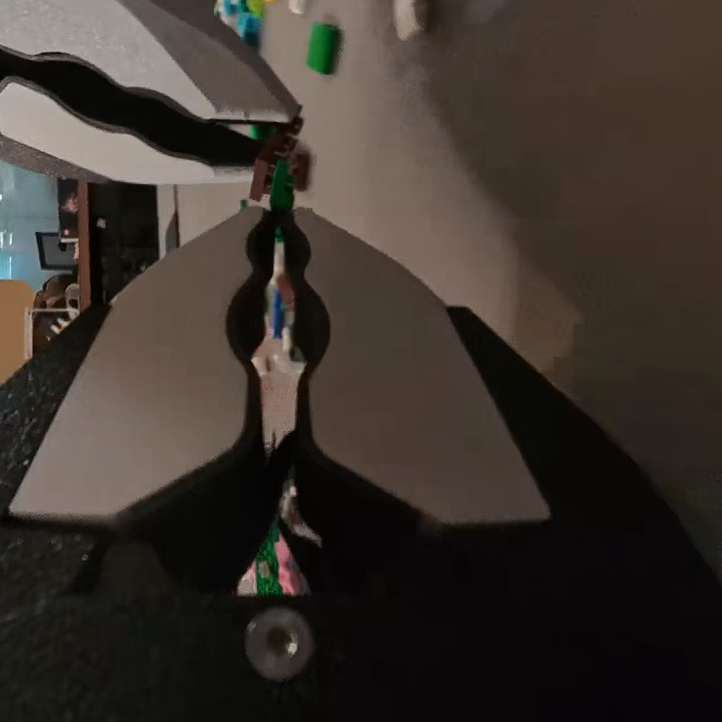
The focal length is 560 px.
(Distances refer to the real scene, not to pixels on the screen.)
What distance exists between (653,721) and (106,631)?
4.6 centimetres

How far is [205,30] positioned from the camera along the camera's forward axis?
116mm

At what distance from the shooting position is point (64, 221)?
193.3 centimetres

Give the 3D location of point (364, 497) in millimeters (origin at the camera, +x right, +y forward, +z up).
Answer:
(0, 72, -15)

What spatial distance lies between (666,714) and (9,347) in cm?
182.1

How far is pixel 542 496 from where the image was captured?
0.07m

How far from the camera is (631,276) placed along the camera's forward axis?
10.2 centimetres

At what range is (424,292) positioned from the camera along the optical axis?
0.331ft

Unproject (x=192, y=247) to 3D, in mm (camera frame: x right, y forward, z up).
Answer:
(-33, 104, 23)

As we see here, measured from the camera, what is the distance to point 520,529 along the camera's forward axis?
71 millimetres

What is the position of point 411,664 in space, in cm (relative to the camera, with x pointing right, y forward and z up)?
(0.4, 5.6, -2.5)

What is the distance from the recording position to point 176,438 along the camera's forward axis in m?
0.07

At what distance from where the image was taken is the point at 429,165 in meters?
0.15

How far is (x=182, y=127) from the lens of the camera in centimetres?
14.1
